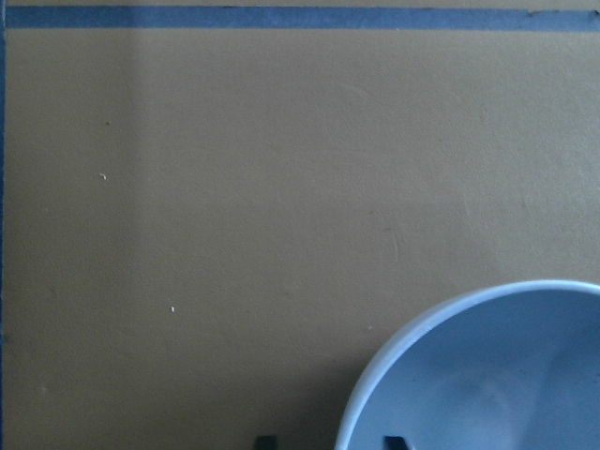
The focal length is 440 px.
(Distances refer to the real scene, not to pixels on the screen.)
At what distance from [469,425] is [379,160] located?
0.382 feet

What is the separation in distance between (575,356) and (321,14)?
0.588 ft

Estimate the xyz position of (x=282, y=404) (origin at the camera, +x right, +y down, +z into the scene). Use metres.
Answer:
(-0.007, 0.074, 0.182)

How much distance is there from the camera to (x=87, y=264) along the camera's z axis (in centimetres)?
18.3

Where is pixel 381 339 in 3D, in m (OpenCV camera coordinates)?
(0.034, 0.047, 0.184)

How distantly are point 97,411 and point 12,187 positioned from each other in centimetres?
10.0

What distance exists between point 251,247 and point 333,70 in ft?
0.27

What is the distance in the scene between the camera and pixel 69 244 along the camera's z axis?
0.599 feet

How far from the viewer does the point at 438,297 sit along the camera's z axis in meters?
0.18

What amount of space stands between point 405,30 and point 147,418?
0.20m

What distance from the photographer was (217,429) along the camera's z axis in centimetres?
18.1

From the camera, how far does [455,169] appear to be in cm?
18.7

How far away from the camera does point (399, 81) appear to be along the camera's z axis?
0.19 m

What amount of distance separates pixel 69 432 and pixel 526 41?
0.26m

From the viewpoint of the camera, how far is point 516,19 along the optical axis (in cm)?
19.0

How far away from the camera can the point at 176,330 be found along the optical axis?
182 millimetres

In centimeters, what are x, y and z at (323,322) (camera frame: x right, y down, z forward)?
(1.0, 4.0, 18.4)

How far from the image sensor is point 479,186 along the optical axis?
187mm
